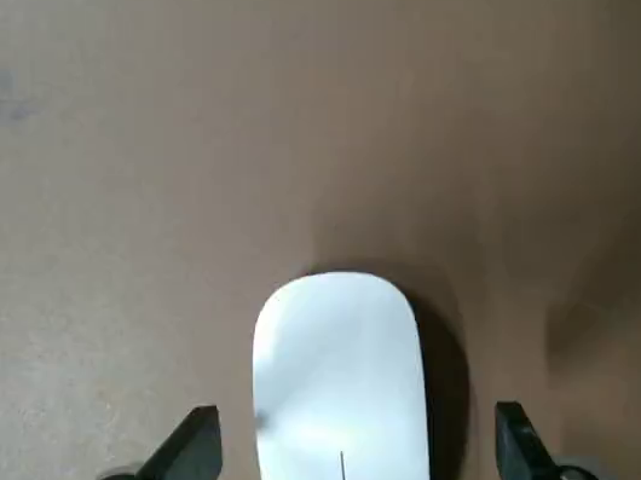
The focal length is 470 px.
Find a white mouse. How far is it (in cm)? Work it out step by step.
Position in the image: (339, 366)
Edges: (254, 409), (424, 400)
Apparent size = sqrt((424 - 254)^2 + (409 - 400)^2) = 170 px
True size ≈ 5.6 cm
Depth = focal length * true size / apparent size = 470 * 5.6 / 170 = 15.5 cm
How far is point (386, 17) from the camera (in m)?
0.160
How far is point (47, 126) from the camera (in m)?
0.165
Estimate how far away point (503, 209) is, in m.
0.166
